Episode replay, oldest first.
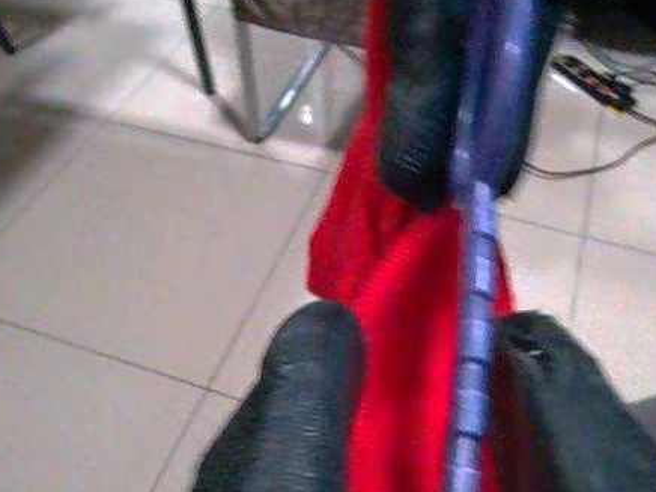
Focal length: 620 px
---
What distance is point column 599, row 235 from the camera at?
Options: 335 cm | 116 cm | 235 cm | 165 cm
116 cm
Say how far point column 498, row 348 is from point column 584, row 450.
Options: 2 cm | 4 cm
2 cm
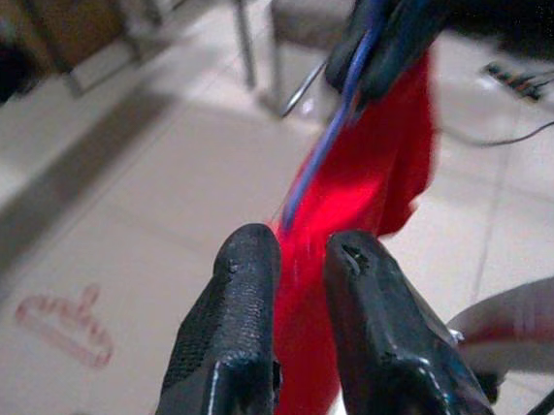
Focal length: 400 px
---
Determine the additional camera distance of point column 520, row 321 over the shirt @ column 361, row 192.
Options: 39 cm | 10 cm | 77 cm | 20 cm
20 cm
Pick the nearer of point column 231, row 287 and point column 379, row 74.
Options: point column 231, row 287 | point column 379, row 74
point column 231, row 287
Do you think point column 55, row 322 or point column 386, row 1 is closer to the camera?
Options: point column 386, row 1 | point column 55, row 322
point column 386, row 1
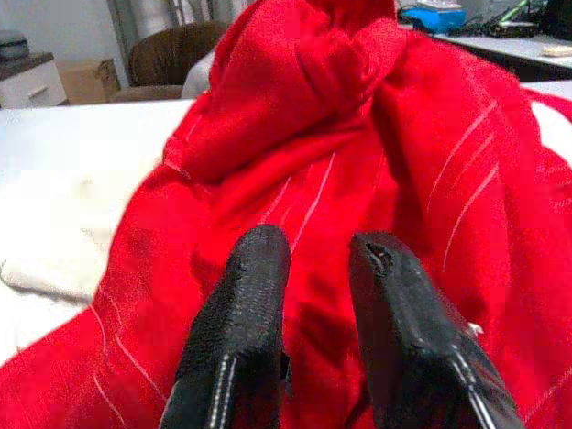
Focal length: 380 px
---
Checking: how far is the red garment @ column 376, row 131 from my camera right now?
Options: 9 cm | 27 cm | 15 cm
15 cm
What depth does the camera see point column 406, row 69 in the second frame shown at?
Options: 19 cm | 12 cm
19 cm
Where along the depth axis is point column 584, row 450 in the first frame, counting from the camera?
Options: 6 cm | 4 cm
6 cm
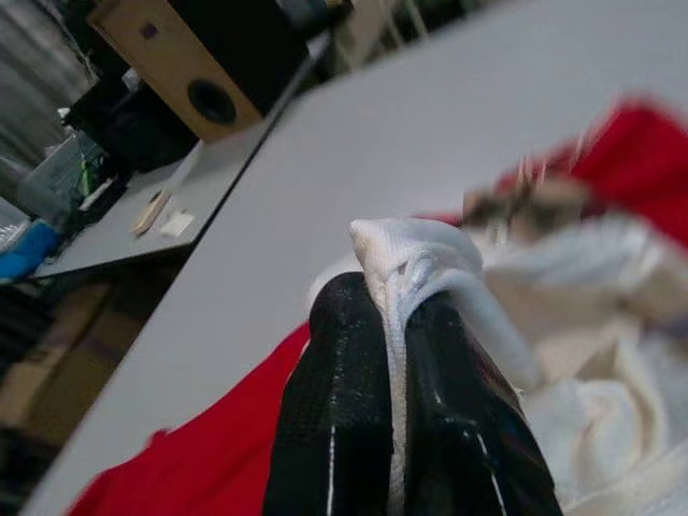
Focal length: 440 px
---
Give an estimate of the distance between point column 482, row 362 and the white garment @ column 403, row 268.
2 cm
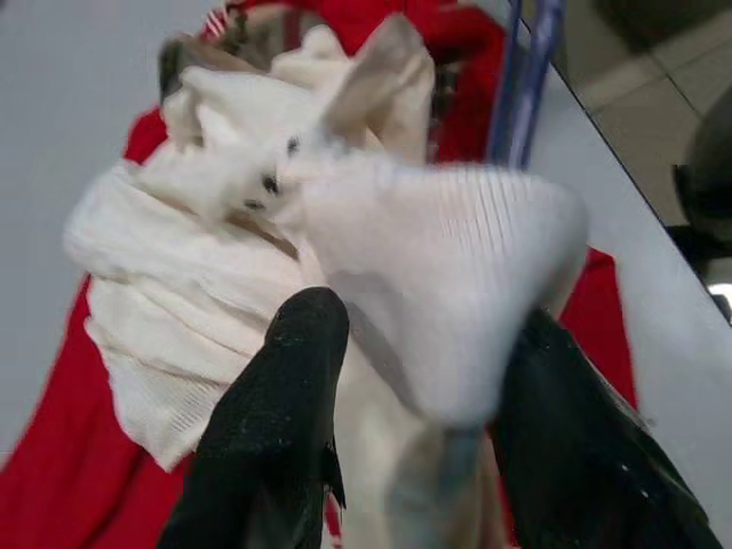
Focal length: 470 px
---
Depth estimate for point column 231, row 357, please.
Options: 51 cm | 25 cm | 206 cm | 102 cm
25 cm
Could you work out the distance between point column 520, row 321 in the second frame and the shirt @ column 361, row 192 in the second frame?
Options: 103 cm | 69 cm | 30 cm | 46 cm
30 cm
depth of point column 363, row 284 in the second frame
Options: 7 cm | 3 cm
7 cm
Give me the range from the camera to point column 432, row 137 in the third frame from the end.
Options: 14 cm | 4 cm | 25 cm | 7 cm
14 cm
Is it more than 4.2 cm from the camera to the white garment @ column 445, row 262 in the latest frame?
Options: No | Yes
Yes
